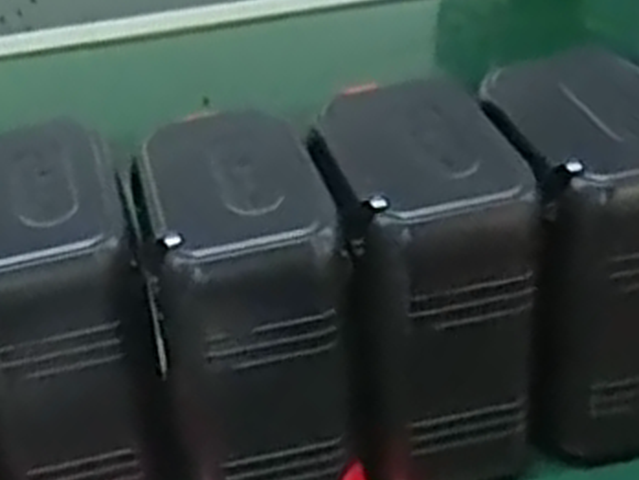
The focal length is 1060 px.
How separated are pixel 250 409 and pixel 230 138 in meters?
0.113

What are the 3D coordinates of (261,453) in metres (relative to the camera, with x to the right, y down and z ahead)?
(-0.024, 0.088, 0.445)

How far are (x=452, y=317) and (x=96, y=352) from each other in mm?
142

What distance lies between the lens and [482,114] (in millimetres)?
459

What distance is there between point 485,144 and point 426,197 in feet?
0.143

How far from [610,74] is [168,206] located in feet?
0.692

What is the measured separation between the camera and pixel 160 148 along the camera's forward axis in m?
0.446

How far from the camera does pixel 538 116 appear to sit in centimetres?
45.9

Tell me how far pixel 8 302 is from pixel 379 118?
0.182m

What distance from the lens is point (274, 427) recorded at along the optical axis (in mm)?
445

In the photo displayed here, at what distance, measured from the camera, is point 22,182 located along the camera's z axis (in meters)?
0.429

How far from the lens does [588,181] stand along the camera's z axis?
0.422m

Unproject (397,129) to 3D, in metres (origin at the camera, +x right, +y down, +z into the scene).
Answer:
(0.034, -0.048, 0.464)

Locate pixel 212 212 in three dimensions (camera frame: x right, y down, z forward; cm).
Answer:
(-4.1, -1.1, 40.6)

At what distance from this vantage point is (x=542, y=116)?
0.458 metres

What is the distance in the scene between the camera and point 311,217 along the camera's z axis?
0.406m

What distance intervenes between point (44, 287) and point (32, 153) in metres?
0.078

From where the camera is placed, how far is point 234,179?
424mm
